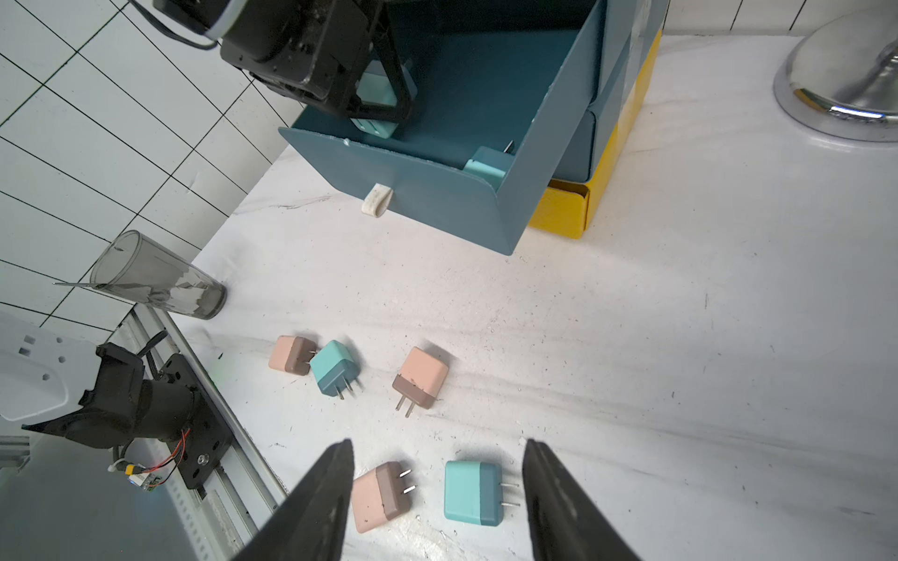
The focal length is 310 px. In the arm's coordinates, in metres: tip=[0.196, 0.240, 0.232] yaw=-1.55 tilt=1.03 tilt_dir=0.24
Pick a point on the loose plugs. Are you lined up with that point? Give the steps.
Loose plugs: pixel (470, 493)
Where the gripper would land if lowered straight down: (523, 472)
Error right in the picture: about -0.040 m
Error up in the picture: about -0.015 m
Picture right, in the arm's axes = (cos(yaw), sin(yaw)) = (cos(-1.55), sin(-1.55)) = (0.021, -1.000)
Picture up, in the arm's axes = (-sin(yaw), cos(yaw)) = (1.000, 0.021)
Move = error right * picture right + error up * picture up = -0.040 * (0.021, -1.000) + (-0.015) * (1.000, 0.021) = (-0.016, 0.040) m
Target = tip + move = (0.196, 0.240) + (-0.016, 0.040) = (0.180, 0.280) m
Distance to move = sqrt((-0.016)^2 + 0.040^2) = 0.043 m
Lined up (within 0.02 m)? 0.043 >= 0.02, so no
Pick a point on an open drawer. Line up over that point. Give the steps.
Open drawer: pixel (437, 195)
Where the gripper would land if lowered straight down: (523, 472)
Error right in the picture: about -0.008 m
Error up in the picture: about 0.121 m
Picture right, in the arm's axes = (cos(yaw), sin(yaw)) = (cos(-1.55), sin(-1.55)) = (0.021, -1.000)
Picture up, in the arm's axes = (-sin(yaw), cos(yaw)) = (1.000, 0.021)
Move = error right * picture right + error up * picture up = -0.008 * (0.021, -1.000) + 0.121 * (1.000, 0.021) = (0.121, 0.011) m
Target = tip + move = (0.196, 0.240) + (0.121, 0.011) = (0.317, 0.251) m
Distance to move = sqrt(0.121^2 + 0.011^2) = 0.121 m
Lined up to begin with (within 0.02 m)? 0.121 >= 0.02, so no
